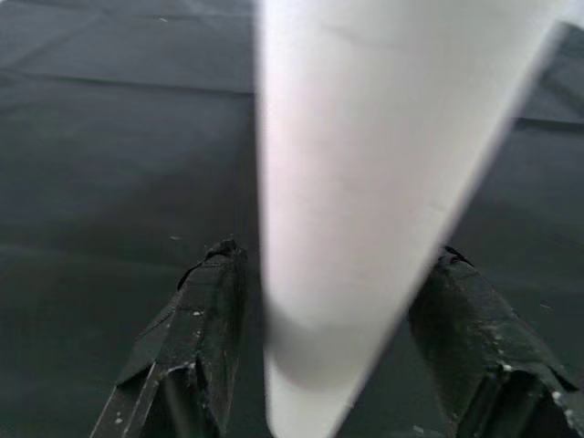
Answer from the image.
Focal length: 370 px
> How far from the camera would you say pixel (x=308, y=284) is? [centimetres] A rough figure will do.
7 centimetres
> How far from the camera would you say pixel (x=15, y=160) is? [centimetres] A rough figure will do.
27 centimetres
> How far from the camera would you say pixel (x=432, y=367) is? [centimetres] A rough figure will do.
8 centimetres
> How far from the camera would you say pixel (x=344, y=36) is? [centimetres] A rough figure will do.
5 centimetres
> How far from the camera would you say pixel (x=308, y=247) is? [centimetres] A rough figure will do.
7 centimetres
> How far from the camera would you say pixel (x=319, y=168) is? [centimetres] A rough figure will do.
6 centimetres
